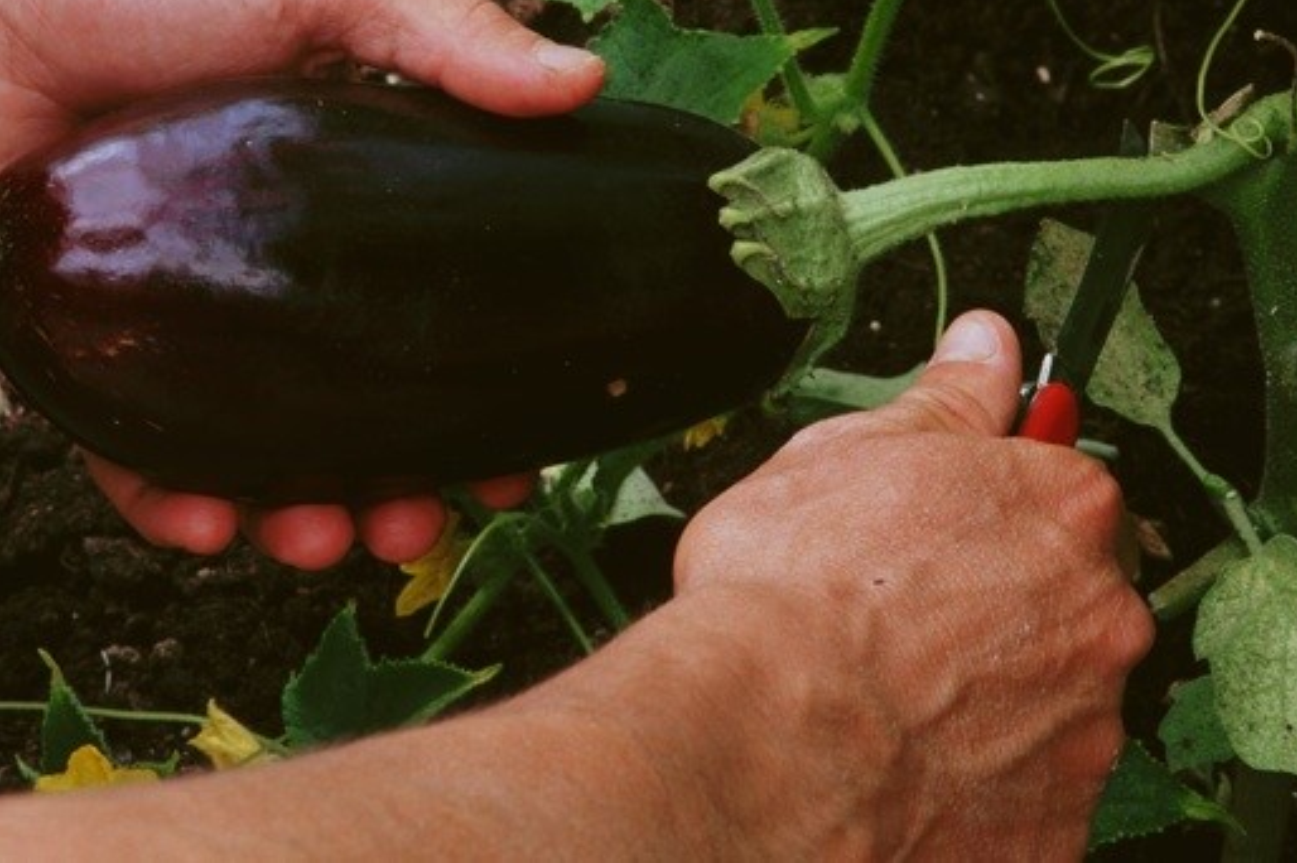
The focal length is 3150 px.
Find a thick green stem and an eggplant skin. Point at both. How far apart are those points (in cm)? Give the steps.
Thick green stem: at (1045, 182), depth ≈ 66.9 cm
Eggplant skin: at (369, 283), depth ≈ 64.4 cm
Difference in the image plane ≈ 14.3 cm
Depth difference = 66.9 − 64.4 = 2.5 cm
Straight-line distance = √(difference in the image plane² + depth difference²) = √(14.3² + 2.5²) = 14.5 cm
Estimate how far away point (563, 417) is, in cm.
66.9
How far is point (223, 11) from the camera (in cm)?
74.8
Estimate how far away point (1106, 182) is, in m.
0.674
